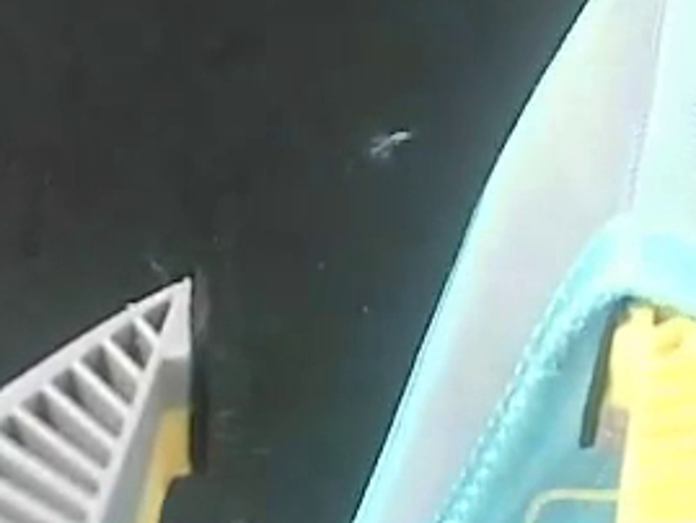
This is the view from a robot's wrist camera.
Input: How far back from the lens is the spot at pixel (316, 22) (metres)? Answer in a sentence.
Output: From the viewpoint of this photo, the spot at pixel (316, 22) is 0.329 m away.
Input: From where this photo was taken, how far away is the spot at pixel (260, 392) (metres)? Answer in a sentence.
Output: The range from the camera to the spot at pixel (260, 392) is 0.299 m.
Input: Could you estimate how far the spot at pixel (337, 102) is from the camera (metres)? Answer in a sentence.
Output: Seen from the camera, the spot at pixel (337, 102) lies at a depth of 0.321 m.
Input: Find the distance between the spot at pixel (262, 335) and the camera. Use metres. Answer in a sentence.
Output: The z-distance from the camera to the spot at pixel (262, 335) is 0.303 m.
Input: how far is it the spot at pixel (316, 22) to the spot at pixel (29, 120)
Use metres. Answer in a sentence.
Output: Measured in 3D, the distance from the spot at pixel (316, 22) to the spot at pixel (29, 120) is 0.085 m.
